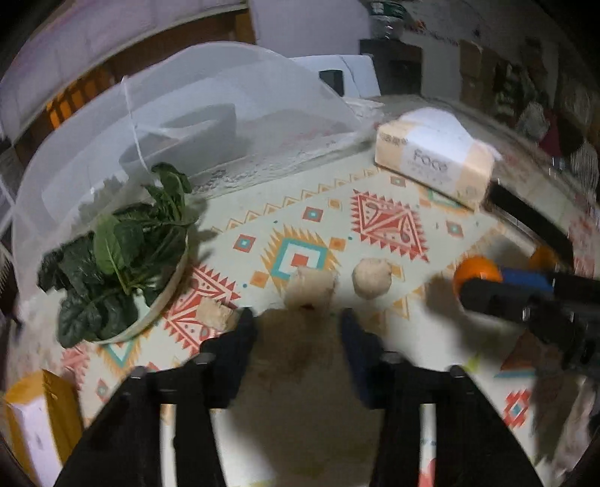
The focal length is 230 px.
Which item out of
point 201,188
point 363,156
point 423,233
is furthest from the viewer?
point 363,156

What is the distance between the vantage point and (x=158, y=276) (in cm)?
15.5

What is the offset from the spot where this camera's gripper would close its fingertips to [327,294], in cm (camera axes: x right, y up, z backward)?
(1.8, 1.0, -0.9)

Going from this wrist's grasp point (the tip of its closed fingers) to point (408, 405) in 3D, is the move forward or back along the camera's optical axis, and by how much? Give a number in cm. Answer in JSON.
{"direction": "back", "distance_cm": 7.8}

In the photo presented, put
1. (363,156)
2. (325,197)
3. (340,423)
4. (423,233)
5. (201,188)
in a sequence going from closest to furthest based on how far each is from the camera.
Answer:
(340,423), (423,233), (325,197), (201,188), (363,156)

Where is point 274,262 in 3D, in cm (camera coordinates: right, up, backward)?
(-1.9, -0.7, -19.3)

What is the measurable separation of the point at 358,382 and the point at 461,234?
7.42 inches

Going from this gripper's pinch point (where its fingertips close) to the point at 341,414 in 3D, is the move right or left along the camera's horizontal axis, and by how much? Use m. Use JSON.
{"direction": "right", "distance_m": 0.027}

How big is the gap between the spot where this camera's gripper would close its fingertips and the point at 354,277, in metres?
0.054

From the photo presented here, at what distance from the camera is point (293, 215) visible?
0.226 metres

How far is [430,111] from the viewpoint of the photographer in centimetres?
22.8

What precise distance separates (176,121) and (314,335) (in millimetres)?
345

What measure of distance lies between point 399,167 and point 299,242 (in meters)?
0.153

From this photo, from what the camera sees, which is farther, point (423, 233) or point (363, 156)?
point (363, 156)

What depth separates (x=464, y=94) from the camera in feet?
4.948

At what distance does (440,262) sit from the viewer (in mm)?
170

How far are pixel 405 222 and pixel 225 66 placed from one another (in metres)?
0.309

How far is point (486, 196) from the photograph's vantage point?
0.198 metres

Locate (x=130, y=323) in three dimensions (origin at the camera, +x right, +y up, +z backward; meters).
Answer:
(-0.143, -0.060, -0.153)

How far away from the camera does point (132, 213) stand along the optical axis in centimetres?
15.8

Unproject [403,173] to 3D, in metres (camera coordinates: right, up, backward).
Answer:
(0.125, 0.095, -0.240)

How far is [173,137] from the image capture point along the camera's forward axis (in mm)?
290

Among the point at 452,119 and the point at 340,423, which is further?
the point at 452,119

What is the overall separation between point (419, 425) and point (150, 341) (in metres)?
0.195

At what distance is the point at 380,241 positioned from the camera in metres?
0.192

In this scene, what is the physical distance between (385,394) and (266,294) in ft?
0.404
